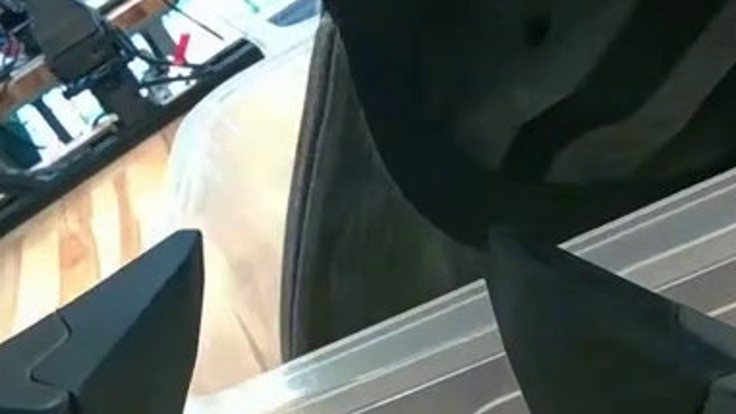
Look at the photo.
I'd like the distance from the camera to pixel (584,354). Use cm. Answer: Approximately 8.2 centimeters
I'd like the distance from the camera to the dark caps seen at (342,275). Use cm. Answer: Approximately 19.0 centimeters
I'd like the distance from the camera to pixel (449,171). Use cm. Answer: Approximately 19.9 centimeters
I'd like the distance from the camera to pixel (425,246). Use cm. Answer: Approximately 20.3 centimeters
